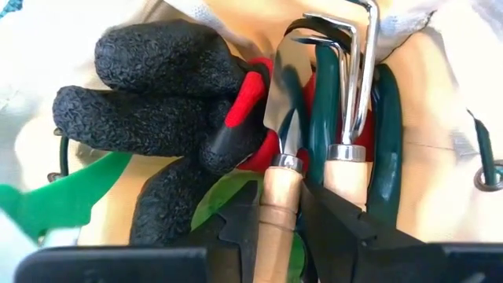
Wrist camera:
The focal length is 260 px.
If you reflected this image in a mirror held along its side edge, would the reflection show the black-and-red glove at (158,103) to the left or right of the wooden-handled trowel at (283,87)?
right
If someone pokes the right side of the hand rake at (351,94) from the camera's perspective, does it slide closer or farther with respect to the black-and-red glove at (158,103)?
closer
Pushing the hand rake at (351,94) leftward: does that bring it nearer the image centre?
yes
